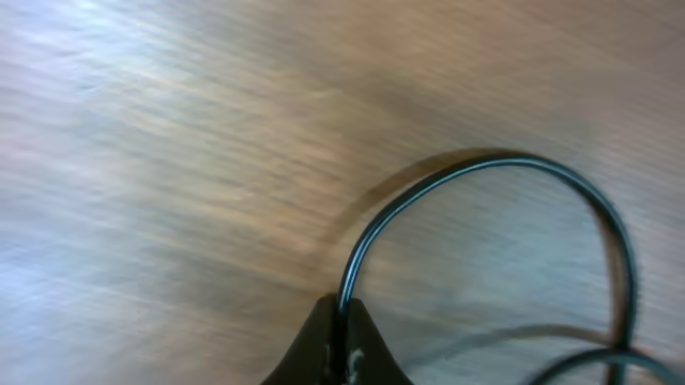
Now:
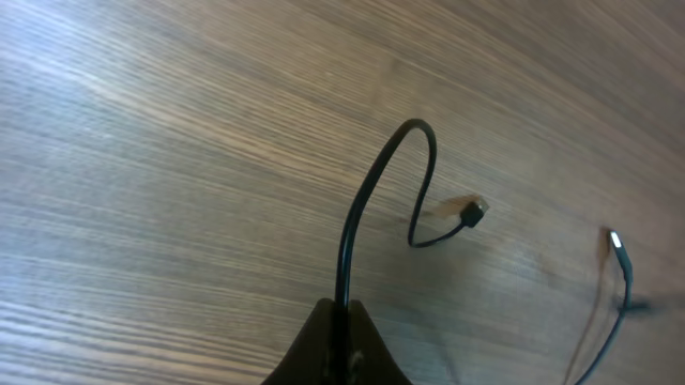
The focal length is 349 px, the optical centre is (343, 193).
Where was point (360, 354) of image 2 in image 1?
on the gripper
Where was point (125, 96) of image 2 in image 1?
out of view
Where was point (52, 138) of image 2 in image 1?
out of view
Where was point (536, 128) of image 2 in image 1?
out of view
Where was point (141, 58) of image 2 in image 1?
out of view
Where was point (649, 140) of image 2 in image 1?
out of view
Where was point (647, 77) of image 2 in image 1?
out of view
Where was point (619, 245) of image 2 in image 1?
out of view
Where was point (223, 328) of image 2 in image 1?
out of view
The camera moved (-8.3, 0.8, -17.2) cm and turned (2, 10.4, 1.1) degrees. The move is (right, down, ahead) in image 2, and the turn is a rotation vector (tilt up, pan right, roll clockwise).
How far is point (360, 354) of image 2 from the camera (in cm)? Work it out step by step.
Same point in image 1: it moves with the camera, so can't triangulate
Estimated depth ≈ 6.4 cm
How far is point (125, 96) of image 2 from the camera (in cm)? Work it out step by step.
Same point in image 1: out of view, so can't triangulate
Estimated depth ≈ 19.5 cm
